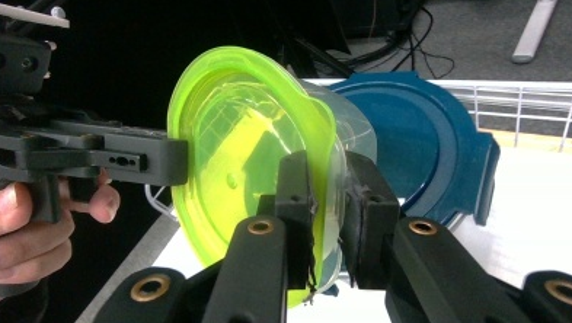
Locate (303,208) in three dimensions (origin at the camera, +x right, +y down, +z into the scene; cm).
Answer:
(0.4, 1.1, 7.4)

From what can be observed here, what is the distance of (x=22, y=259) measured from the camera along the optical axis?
0.175 m

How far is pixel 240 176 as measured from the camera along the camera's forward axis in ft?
0.459

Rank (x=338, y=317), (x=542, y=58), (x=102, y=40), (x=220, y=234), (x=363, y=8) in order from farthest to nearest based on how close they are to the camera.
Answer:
(x=363, y=8), (x=542, y=58), (x=102, y=40), (x=338, y=317), (x=220, y=234)

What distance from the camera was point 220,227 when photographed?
0.544ft

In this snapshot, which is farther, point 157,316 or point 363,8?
point 363,8

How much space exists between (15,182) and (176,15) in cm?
123.9

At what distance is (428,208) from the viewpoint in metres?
0.157

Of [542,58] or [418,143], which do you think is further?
[542,58]

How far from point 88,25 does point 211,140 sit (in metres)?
1.098

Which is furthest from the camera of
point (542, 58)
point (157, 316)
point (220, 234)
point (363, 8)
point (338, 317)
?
point (363, 8)

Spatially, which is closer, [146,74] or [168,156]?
[168,156]

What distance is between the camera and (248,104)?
0.124 m

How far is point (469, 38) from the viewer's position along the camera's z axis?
148.5 centimetres

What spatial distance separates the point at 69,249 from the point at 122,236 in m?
1.295

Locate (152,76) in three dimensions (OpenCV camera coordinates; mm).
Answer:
(-501, -319, 1192)

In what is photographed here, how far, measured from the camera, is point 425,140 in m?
0.182

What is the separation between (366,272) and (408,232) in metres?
0.018

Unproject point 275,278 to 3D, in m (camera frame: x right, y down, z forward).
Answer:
(-0.002, 0.020, 0.055)

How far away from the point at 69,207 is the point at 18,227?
2.9cm

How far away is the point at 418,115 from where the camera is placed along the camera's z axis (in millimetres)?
195

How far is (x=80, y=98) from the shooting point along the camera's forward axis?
103.0 cm

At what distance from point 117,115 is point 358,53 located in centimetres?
125.9
